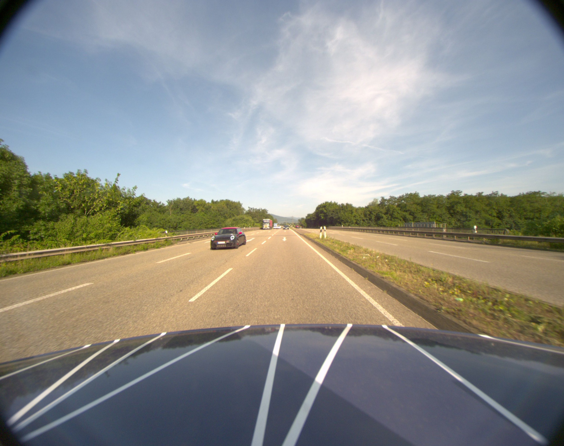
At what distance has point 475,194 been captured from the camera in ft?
223

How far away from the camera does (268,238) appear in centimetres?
2358

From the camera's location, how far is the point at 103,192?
14418 millimetres

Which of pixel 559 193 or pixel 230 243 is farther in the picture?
pixel 559 193

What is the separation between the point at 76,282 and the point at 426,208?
283 feet

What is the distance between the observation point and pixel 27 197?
9.95 metres

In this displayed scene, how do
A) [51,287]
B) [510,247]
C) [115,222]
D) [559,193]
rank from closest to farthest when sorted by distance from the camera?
[51,287], [510,247], [115,222], [559,193]

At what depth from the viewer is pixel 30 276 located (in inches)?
287

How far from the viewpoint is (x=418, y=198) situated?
73.3m

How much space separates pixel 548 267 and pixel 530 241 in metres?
8.17

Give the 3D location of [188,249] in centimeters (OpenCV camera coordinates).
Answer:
(-689, 178, 1434)

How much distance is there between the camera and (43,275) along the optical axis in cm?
754

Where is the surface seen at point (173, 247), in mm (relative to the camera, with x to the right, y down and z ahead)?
(-8849, 1839, 16006)

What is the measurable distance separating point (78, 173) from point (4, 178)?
16.1 ft

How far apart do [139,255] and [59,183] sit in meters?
8.58

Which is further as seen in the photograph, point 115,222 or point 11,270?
point 115,222

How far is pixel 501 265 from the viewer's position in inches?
296

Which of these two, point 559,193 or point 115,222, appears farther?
point 559,193

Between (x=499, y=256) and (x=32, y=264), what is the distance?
67.1 ft

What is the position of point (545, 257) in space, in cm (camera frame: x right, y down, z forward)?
(1269, 156, 959)

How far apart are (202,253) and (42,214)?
774 cm

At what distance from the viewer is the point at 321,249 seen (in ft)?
39.4

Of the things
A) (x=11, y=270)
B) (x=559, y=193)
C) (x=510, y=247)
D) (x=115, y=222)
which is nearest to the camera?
(x=11, y=270)
